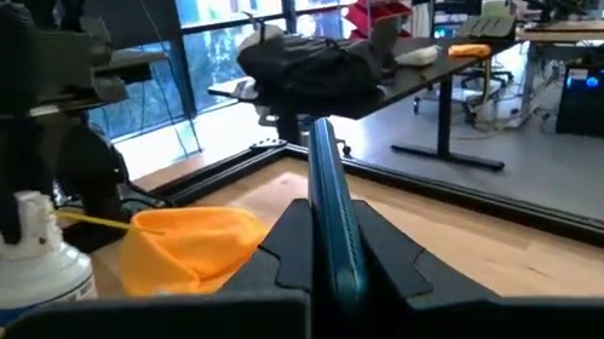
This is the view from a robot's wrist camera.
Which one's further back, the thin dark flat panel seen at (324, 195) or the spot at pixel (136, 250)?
The spot at pixel (136, 250).

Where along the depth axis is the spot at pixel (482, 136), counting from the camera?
It's about 3.03 meters away.

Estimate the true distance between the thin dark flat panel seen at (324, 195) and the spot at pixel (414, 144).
Straight line: 3.01 meters.

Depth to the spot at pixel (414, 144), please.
Close to 2.98 meters.

